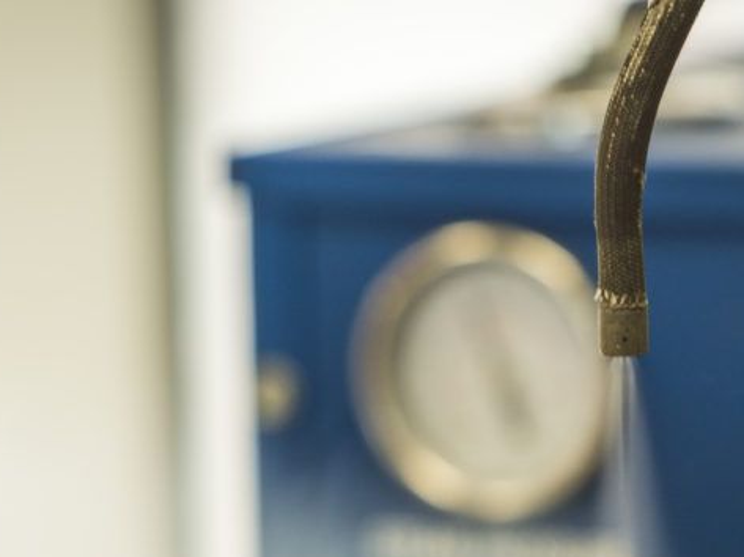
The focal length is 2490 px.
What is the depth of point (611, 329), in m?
0.459
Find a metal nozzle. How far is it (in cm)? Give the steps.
Position in the image: (623, 328)
Edges: (617, 302), (629, 356)
Span in the image = √((629 − 617)² + (356 − 302)²) = 55 px
Physical span ≈ 1.0 cm
Distance from the camera = focal length × physical span / span in the image = 2490 × 1.0 / 55 = 45.3 cm
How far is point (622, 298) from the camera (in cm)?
46.1
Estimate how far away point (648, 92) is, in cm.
44.9
